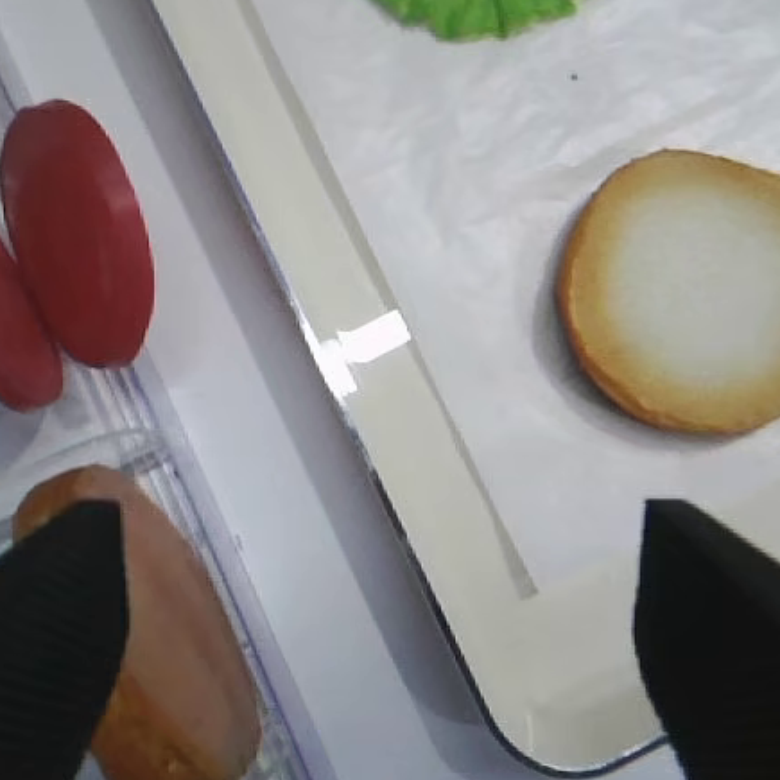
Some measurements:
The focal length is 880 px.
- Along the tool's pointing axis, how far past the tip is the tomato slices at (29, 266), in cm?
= 17.5
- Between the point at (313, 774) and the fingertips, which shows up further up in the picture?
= the fingertips
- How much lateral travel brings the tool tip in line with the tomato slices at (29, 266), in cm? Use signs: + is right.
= -11.3
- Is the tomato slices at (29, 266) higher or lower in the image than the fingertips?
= higher
